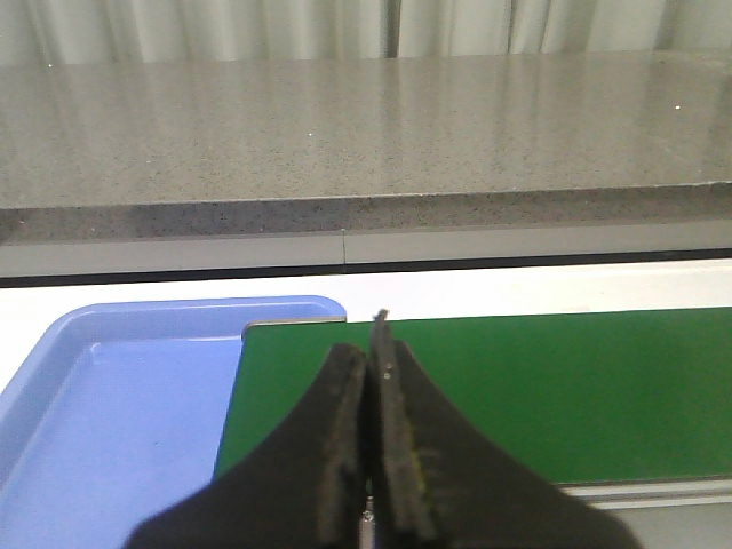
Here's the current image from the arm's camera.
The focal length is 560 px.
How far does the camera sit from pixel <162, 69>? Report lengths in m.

It's about 1.071 m away.

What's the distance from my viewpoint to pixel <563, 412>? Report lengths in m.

Close to 0.351 m.

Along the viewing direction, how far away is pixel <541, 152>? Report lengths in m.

I'd estimate 0.662 m.

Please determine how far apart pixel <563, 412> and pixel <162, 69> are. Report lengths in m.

approx 0.987 m

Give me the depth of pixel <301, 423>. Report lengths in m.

Roughly 0.083 m.

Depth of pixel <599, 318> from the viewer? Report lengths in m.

0.427 m from the camera.

